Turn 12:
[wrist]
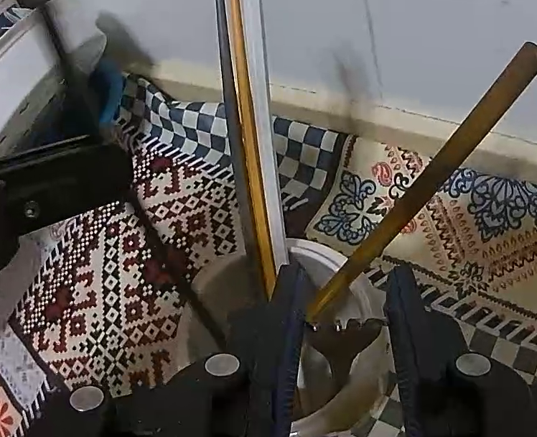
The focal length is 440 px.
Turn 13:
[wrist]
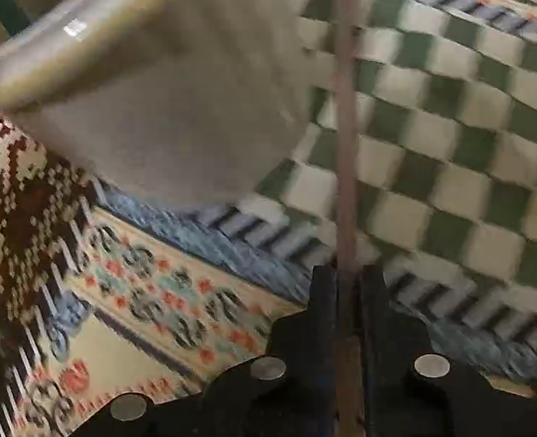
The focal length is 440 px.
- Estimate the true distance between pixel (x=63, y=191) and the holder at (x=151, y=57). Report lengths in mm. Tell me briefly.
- roughly 120 mm
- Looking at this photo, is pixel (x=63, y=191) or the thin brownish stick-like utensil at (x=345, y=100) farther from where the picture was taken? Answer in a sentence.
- I think pixel (x=63, y=191).
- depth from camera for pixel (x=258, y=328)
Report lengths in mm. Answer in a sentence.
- Pixel (x=258, y=328) sits about 133 mm away.
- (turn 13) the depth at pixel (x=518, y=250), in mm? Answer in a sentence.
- It's about 113 mm away.
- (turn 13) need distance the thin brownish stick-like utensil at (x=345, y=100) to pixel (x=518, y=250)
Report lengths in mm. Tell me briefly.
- Somewhere around 75 mm.
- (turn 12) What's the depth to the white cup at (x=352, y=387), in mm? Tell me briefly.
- 159 mm from the camera.
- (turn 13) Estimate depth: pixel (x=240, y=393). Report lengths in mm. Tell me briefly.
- Maybe 75 mm.
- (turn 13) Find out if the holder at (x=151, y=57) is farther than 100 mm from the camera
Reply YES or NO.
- NO
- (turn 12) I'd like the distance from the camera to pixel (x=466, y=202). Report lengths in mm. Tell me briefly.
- About 265 mm.
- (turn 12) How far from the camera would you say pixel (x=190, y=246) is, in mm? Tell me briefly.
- Roughly 332 mm.
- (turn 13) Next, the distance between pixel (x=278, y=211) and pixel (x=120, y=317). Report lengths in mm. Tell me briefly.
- Looks like 68 mm.
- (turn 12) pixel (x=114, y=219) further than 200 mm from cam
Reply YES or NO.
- YES
